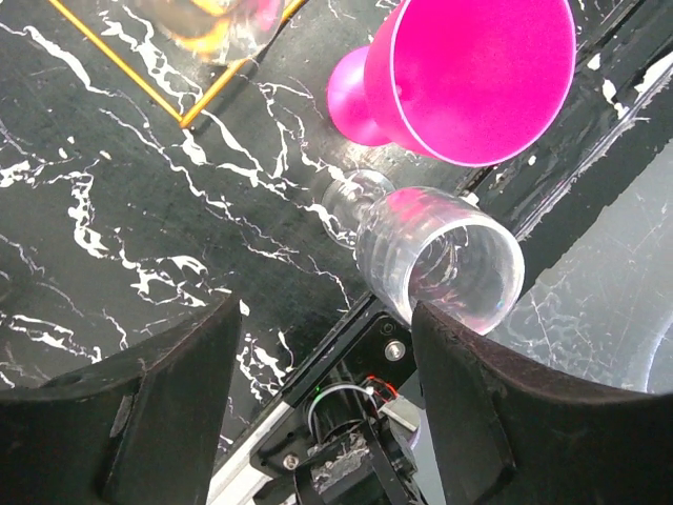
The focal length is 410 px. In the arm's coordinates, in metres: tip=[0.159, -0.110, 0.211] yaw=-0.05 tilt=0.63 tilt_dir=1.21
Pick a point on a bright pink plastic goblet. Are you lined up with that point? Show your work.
Bright pink plastic goblet: pixel (473, 74)
Going straight down, the gripper lands at: (275, 214)
Offset right in the image ≈ 0.100 m
Offset up in the image ≈ 0.093 m
Image right, in the arm's axes = (cos(yaw), sin(yaw)) = (cos(-0.05), sin(-0.05)) = (0.999, -0.050)
Image up, in the arm's axes = (-sin(yaw), cos(yaw)) = (0.050, 0.999)
Move = offset right × image right + offset up × image up = 0.100 × (0.999, -0.050) + 0.093 × (0.050, 0.999) = (0.105, 0.088) m
Target = tip + move = (0.159, -0.110) + (0.105, 0.088) = (0.264, -0.022) m
Length of the move = √(0.105² + 0.088²) = 0.137 m
Lined up (within 0.02 m)? 0.137 ≥ 0.02, so no
